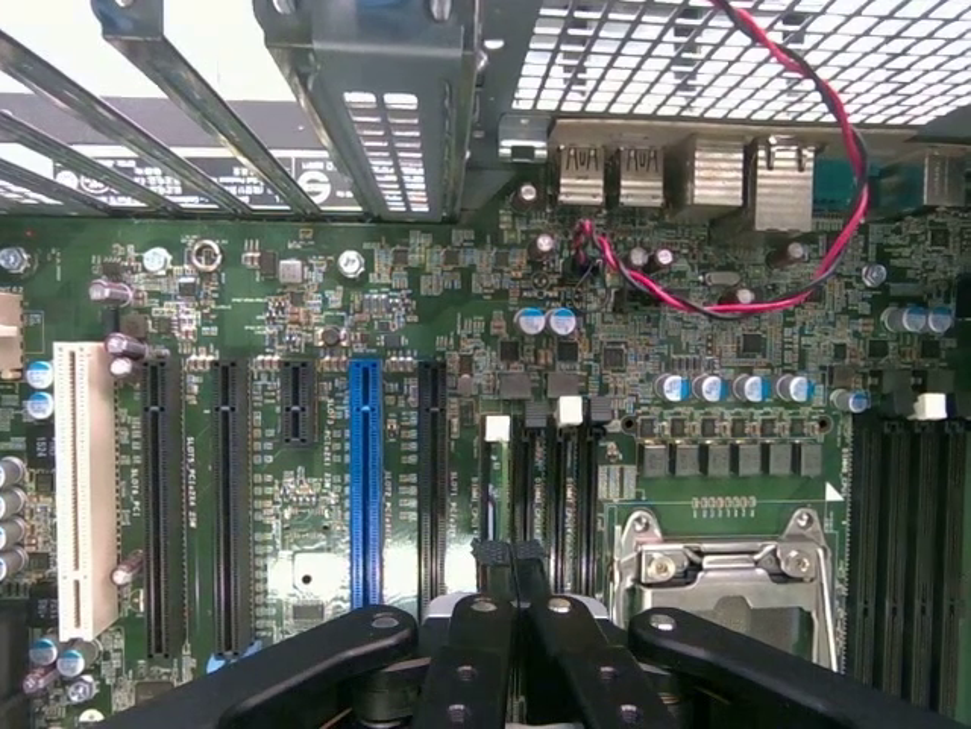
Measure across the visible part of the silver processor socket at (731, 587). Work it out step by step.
Actual size: about 7.6 cm
Edge pixels: (612, 587), (833, 587)
Size in pixels = 833 - 612 = 221 px
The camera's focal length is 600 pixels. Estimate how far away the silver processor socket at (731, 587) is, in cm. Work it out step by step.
Depth = focal length * actual size / size in pixels = 600 * 7.6 / 221 = 20.6 cm
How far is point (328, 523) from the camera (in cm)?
18.8
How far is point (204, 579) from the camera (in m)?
0.186
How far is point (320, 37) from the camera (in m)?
0.077
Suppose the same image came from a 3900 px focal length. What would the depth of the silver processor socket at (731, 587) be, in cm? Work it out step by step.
Depth = focal length * actual size / size in pixels = 3900 * 7.6 / 221 = 134.1 cm
